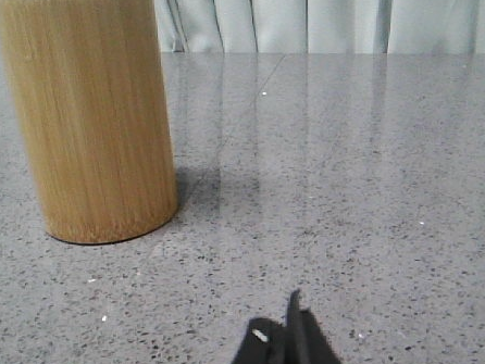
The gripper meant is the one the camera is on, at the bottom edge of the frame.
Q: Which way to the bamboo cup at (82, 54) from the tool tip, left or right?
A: left
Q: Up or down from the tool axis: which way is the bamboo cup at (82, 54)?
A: up
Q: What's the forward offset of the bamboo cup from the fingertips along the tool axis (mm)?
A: 168 mm
